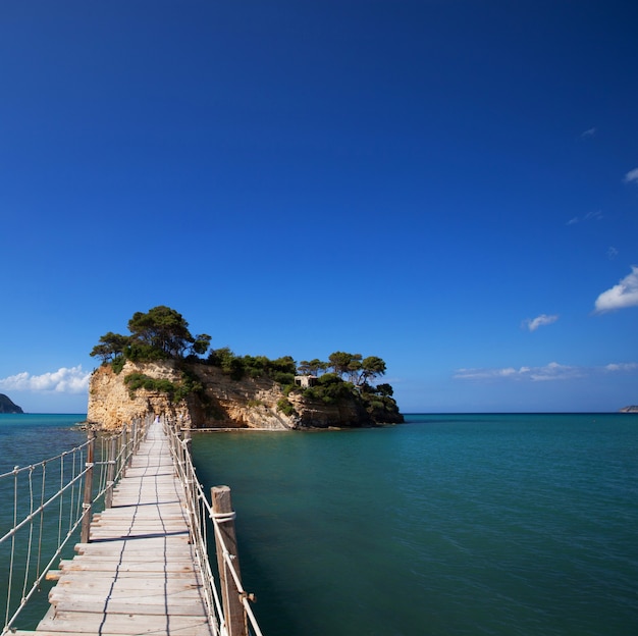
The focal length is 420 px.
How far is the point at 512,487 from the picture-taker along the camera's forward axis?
1702 centimetres

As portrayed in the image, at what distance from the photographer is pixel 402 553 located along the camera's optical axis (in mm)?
9211

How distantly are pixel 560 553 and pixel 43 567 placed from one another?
35.5 feet

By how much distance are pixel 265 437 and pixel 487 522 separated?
2829 centimetres

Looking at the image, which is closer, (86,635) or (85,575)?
(86,635)

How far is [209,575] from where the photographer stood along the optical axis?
173 inches

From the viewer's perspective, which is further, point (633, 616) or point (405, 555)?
point (405, 555)

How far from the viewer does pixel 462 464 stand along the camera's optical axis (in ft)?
77.0

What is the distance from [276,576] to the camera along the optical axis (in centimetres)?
803

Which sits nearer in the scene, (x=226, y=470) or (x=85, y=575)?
(x=85, y=575)

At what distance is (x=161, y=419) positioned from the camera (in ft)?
112

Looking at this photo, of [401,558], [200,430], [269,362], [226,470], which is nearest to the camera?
[401,558]

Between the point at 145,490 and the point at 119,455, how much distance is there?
5.10 feet

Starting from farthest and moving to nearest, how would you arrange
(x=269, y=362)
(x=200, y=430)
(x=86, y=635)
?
(x=269, y=362)
(x=200, y=430)
(x=86, y=635)

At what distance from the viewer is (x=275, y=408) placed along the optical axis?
48.5m

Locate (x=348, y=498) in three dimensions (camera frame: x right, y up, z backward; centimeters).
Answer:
(98, -613, -1433)

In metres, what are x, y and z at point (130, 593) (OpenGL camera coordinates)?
(-2.05, -3.00, -4.61)

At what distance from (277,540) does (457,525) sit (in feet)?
16.1

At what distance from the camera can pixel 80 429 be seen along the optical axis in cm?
4609

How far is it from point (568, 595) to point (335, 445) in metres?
25.0

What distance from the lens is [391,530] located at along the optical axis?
10.8 meters

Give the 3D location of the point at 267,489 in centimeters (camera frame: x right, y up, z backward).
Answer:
(-189, -630, -1552)

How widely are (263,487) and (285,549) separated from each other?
22.3 feet
